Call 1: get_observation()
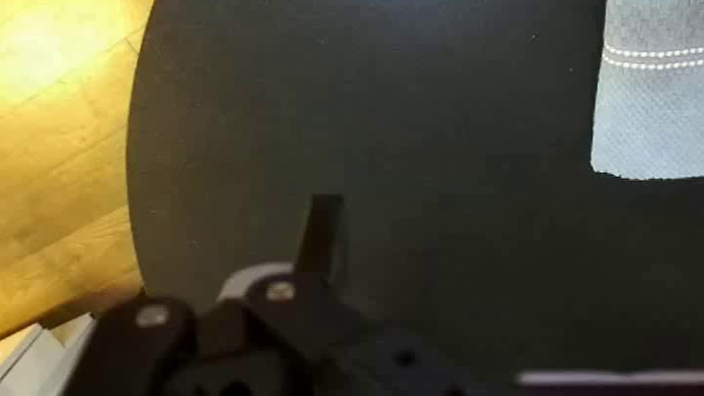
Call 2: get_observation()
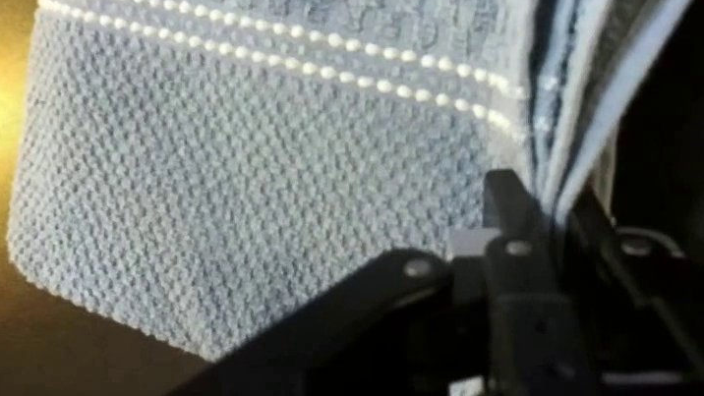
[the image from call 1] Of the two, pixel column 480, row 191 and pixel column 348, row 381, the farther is pixel column 480, row 191.
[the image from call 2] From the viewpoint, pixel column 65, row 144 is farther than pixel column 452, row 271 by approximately 12 cm.
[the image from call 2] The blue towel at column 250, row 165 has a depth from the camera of 21 cm.
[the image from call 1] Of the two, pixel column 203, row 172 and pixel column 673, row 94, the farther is pixel column 203, row 172.
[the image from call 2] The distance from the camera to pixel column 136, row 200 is 24 cm.
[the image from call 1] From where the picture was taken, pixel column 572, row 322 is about 66 cm away.
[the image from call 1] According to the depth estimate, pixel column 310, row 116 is 60 cm from the camera.
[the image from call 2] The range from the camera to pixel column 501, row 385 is 9 cm.
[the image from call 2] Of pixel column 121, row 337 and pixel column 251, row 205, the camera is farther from pixel column 121, row 337.
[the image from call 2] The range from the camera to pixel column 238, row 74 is 21 cm.
